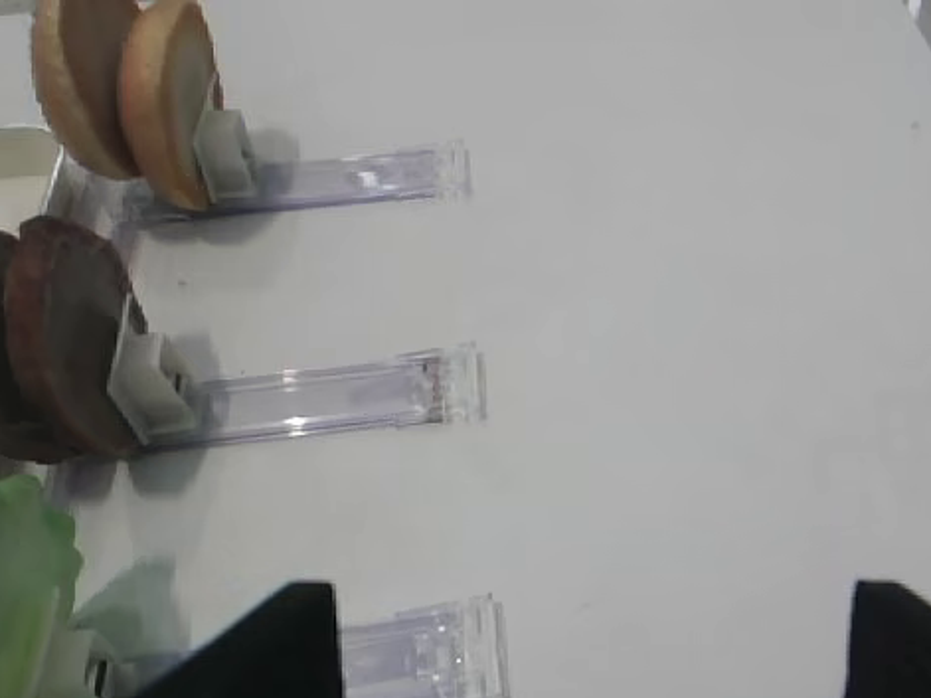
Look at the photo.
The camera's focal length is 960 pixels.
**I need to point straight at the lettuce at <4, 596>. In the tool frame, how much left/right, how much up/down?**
left: 17.4 centimetres, down: 8.0 centimetres

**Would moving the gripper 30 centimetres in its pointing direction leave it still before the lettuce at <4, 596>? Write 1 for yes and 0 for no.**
0

